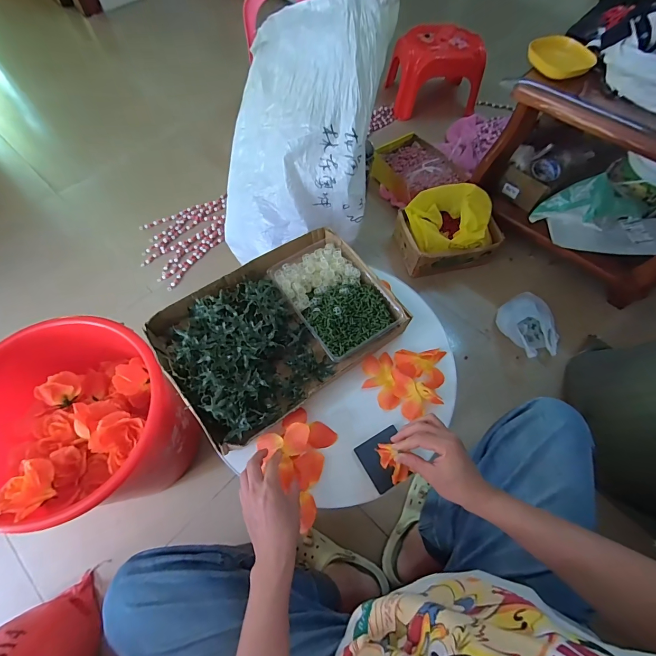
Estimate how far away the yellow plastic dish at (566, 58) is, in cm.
84.0
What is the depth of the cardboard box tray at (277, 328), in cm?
63.0
